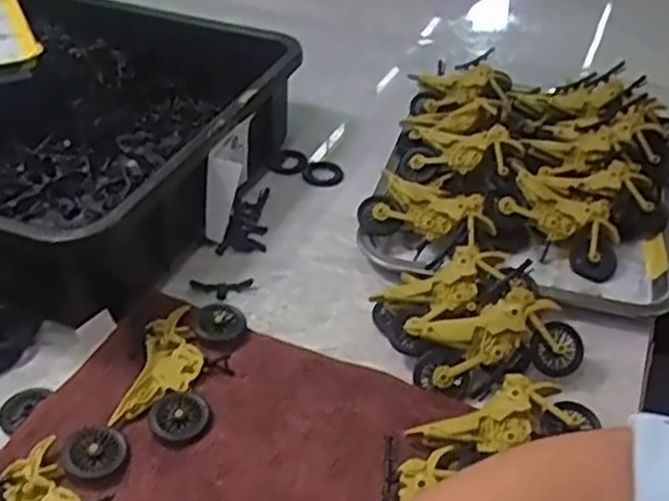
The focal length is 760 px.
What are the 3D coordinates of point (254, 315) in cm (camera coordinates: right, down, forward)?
(-6.2, 5.0, 59.2)

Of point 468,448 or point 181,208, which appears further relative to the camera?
point 181,208

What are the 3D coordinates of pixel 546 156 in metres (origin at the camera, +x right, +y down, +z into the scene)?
(0.197, -0.087, 0.702)

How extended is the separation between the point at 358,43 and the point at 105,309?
0.680 m

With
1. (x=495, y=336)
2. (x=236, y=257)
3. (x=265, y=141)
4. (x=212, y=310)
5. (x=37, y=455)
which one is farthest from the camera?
(x=265, y=141)

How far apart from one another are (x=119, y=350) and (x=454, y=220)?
0.938 ft

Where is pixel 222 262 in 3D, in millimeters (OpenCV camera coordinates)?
(-94, 10, 646)

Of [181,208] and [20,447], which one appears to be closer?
[20,447]

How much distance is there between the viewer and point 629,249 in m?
0.650

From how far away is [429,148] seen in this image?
0.719 meters

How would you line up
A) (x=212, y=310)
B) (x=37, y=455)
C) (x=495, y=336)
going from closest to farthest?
(x=37, y=455), (x=495, y=336), (x=212, y=310)

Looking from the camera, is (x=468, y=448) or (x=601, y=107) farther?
(x=601, y=107)

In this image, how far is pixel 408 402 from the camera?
51.1cm

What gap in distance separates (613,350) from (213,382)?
0.295 metres

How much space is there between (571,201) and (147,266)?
0.356 m

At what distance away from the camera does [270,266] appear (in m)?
0.636

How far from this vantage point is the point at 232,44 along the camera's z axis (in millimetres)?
801

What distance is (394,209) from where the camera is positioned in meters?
0.653

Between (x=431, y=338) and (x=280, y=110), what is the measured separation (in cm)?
32.4

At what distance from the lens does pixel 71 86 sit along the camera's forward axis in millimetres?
805

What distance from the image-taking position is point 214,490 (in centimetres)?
46.3

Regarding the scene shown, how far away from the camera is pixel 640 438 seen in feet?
1.088

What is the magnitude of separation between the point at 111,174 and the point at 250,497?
38.8 centimetres
